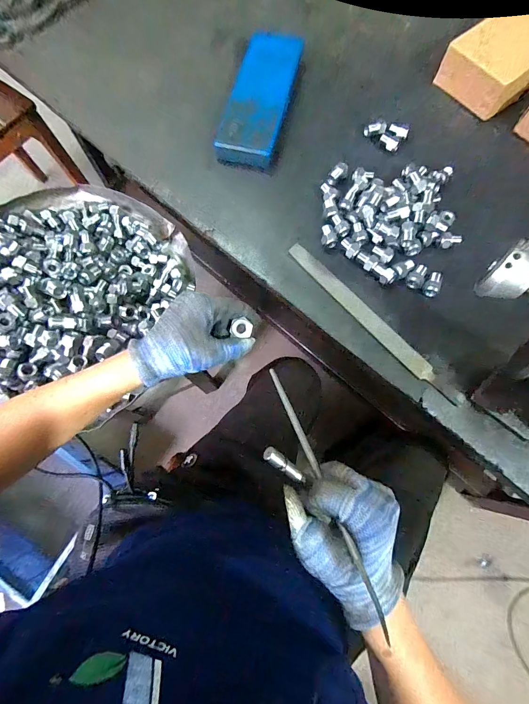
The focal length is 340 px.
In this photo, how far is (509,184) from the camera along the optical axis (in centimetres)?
51.8

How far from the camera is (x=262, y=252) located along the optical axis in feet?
1.61

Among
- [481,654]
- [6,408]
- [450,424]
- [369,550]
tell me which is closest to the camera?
[369,550]

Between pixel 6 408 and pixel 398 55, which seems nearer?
pixel 6 408

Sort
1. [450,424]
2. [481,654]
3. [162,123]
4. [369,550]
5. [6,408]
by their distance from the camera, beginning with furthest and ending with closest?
[481,654] > [162,123] > [450,424] > [6,408] > [369,550]

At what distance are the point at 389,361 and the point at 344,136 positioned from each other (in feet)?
1.24

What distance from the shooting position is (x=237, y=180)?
0.52m

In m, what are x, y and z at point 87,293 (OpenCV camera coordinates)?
(-0.245, -0.082, 0.465)

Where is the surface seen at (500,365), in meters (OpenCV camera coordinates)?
(0.298, 0.017, 0.423)

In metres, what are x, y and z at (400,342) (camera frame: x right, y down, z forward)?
(0.181, -0.013, 0.447)

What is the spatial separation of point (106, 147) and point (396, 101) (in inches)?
19.14

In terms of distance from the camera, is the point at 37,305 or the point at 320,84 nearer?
the point at 37,305

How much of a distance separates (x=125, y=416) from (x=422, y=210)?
2.603ft

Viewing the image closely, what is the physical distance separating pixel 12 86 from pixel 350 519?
1.01m

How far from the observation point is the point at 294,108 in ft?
1.84

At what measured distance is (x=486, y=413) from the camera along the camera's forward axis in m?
0.42

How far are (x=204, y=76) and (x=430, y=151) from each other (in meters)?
0.40

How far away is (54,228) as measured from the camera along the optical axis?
19.83 inches

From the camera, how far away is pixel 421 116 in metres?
0.56

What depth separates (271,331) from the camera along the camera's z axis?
1.07m

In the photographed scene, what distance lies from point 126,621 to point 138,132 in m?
0.64

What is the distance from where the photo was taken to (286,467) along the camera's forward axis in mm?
255
